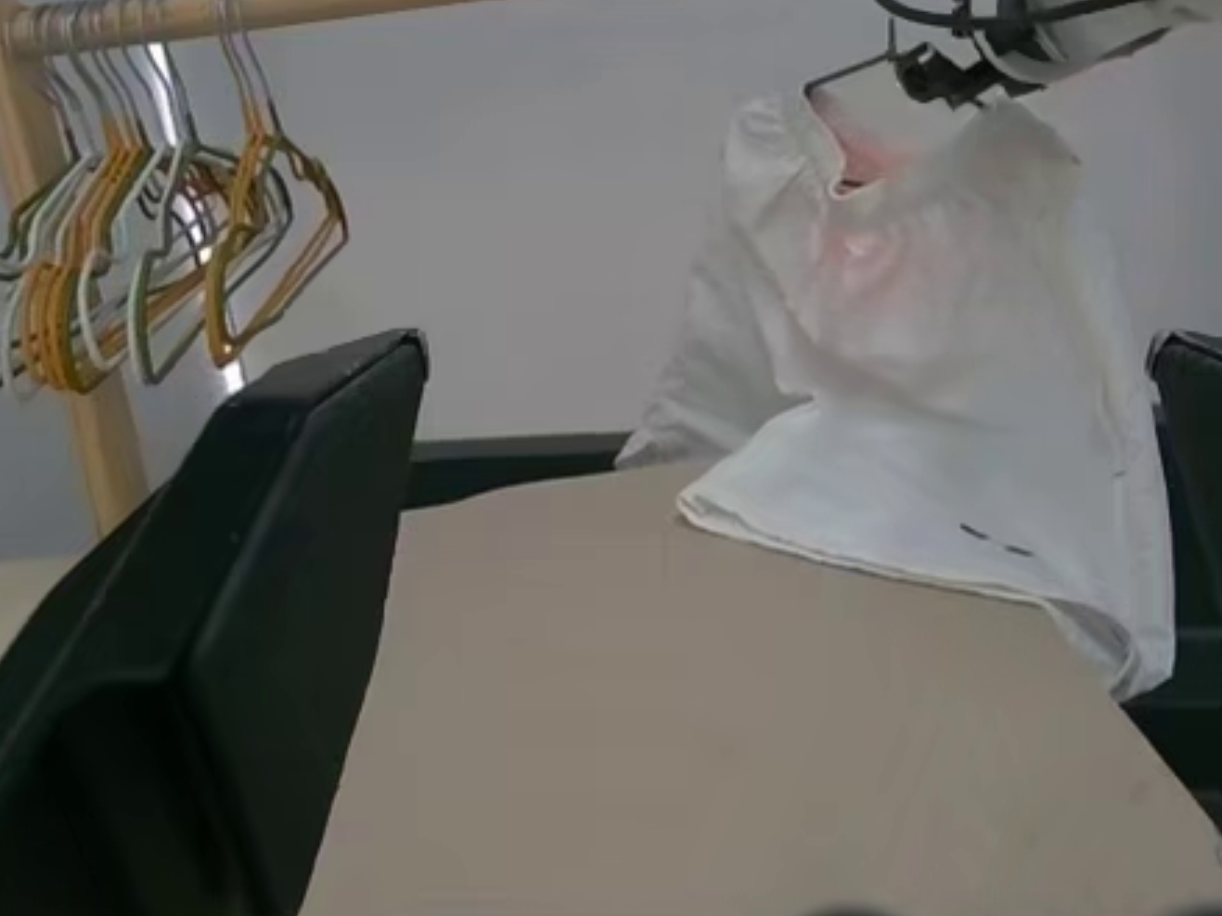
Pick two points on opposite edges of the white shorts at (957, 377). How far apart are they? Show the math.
Real size ≈ 24.6 cm
Edge pixels: (891, 576), (1043, 125)
Size in pixels = sqrt((1043 - 891)^2 + (576 - 125)^2) = 476 px
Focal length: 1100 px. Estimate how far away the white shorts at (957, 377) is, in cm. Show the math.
Depth = focal length * real size / size in pixels = 1100 * 24.6 / 476 = 56.8 cm
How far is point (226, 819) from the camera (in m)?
0.065
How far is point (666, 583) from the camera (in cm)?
53.9
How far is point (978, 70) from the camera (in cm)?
52.2
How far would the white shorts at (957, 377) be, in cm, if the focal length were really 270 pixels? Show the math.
Depth = focal length * real size / size in pixels = 270 * 24.6 / 476 = 14.0 cm
